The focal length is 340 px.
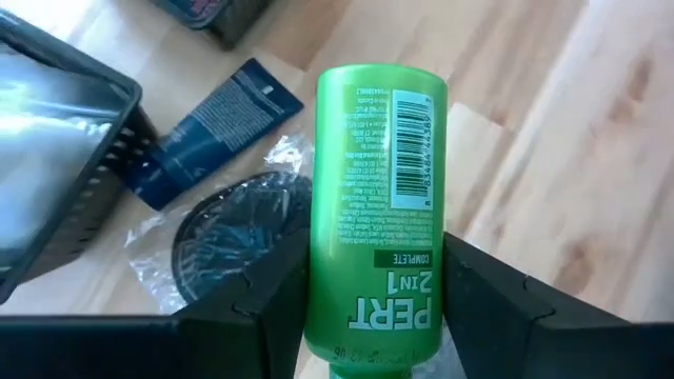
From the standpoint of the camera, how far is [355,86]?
0.086 meters

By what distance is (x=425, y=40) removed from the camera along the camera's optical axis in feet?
0.701

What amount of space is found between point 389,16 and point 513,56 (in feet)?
0.270

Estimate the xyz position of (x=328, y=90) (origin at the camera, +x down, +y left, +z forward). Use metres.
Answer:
(-0.027, 0.003, 0.089)

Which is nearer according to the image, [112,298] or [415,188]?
[415,188]

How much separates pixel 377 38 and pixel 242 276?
18.7 centimetres

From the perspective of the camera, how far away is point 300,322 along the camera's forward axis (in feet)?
0.295

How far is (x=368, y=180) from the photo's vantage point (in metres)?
0.082

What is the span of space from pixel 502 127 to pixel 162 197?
19.7 centimetres

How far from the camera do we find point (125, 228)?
7.61 inches

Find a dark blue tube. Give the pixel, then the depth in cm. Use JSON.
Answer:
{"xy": [216, 124], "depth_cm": 18.7}

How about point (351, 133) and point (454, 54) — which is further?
point (454, 54)

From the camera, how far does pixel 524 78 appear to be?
0.692ft

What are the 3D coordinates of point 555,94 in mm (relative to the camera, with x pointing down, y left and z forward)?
(-61, -134, 210)

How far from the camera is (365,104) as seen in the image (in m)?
0.085

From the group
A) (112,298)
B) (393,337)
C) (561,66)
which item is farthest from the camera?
(561,66)

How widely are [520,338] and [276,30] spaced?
8.36 inches

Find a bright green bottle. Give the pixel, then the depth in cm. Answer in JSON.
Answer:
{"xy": [380, 200], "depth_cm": 8.2}

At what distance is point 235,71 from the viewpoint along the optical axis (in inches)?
8.22
